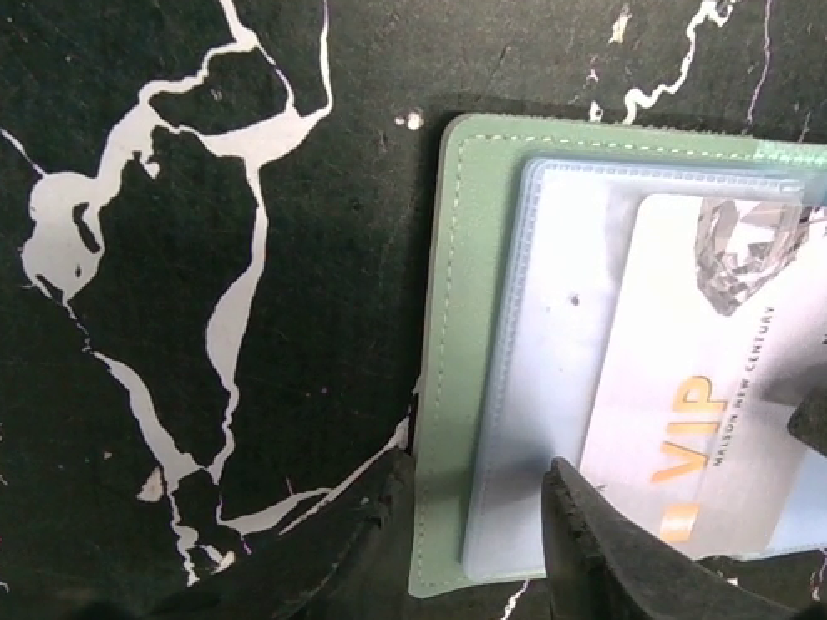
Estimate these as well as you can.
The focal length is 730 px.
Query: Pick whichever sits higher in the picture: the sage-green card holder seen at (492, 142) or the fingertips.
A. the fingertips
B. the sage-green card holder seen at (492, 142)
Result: B
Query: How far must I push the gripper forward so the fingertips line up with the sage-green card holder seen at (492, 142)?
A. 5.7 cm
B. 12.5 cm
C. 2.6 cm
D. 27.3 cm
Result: C
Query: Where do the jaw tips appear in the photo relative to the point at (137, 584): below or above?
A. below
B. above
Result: B
